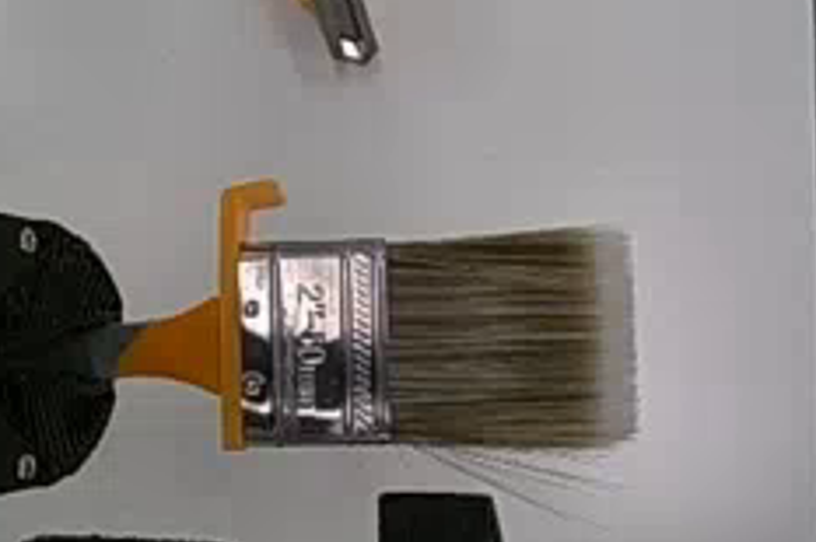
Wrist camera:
The distance between the camera and the brush at (443, 344) comes out to 17.9cm.
The real-world width of the heavier metal ferrule at (313, 284) is close to 3.3cm.
The camera is separated from the heavier metal ferrule at (313, 284) by 18.1cm.
The estimated distance from the brush at (443, 344) to the heavier metal ferrule at (313, 284) is 3.4cm.
Measured along its longest side, the heavier metal ferrule at (313, 284) is about 4.8cm.
